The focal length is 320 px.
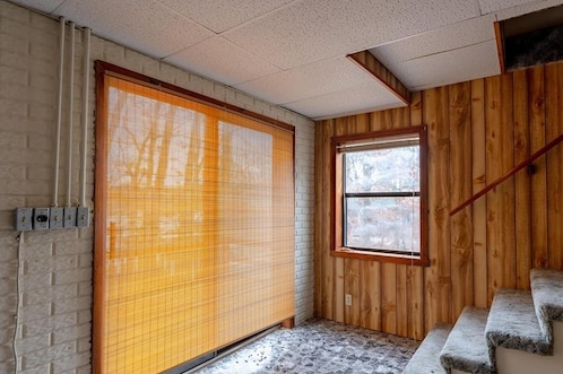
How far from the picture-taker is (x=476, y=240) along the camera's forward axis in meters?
2.64

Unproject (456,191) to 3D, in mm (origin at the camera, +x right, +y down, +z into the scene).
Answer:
(1571, 42, 2761)

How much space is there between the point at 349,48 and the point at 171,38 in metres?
1.12

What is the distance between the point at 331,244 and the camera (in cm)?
350

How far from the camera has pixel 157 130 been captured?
2.24m

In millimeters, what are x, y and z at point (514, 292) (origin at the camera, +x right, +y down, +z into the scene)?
(1843, 829, 2378)

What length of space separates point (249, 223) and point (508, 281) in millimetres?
2243

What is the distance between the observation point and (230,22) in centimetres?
181

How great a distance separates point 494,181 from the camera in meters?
2.55

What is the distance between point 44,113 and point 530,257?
11.3ft

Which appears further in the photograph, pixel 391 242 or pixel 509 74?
pixel 391 242

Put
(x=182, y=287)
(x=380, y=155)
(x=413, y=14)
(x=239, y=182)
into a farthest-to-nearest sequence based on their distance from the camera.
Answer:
(x=380, y=155)
(x=239, y=182)
(x=182, y=287)
(x=413, y=14)

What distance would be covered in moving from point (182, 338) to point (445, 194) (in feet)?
8.21

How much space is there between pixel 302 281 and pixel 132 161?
2209 millimetres

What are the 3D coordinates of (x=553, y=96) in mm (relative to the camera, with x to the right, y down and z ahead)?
(2100, -696, 2357)

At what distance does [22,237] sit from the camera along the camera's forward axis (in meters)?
1.66

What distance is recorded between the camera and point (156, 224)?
2.20 metres

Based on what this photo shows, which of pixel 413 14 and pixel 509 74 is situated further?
pixel 509 74

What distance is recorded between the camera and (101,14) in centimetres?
178

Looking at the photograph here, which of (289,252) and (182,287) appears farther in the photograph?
(289,252)

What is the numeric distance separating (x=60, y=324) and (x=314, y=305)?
100 inches

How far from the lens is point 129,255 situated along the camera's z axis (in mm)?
2060

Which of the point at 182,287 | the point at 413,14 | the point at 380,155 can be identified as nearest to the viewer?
the point at 413,14
